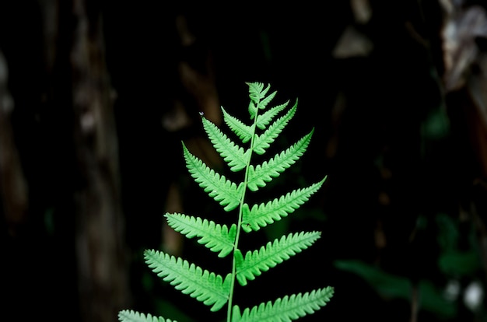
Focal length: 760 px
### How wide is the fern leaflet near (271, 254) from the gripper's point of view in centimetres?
1.3 centimetres

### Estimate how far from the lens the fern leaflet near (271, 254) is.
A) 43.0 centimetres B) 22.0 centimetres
A

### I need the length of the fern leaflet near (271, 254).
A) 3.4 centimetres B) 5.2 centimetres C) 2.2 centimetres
B

